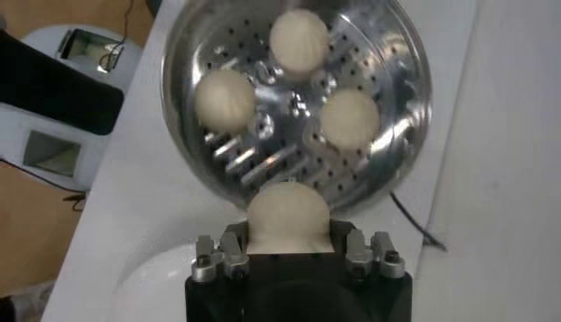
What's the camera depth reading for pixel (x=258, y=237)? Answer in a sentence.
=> The depth is 226mm.
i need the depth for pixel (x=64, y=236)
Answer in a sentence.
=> I'd say 1147mm.
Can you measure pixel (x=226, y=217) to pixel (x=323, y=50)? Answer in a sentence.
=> My estimate is 311mm.
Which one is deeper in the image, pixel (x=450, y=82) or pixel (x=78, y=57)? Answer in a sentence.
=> The farther one is pixel (x=78, y=57).
